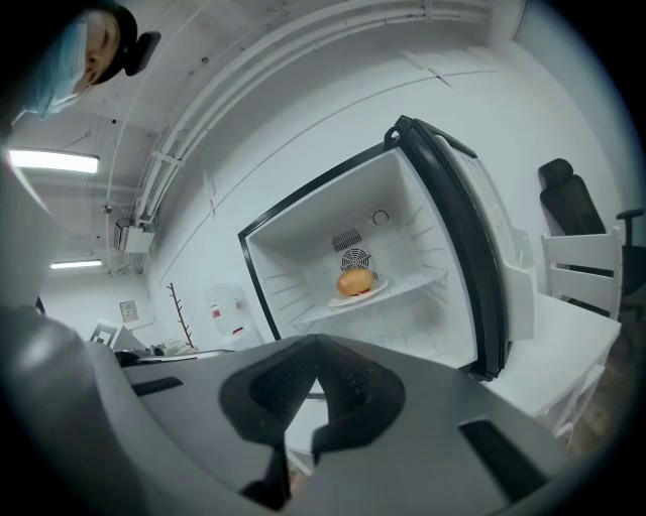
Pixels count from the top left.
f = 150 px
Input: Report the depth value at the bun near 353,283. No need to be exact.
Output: Estimated at 34 cm.
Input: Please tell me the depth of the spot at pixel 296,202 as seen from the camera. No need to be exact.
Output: 29 cm.
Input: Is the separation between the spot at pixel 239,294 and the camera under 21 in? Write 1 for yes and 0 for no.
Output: 0
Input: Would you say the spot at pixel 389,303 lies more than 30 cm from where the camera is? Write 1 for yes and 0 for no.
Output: 1
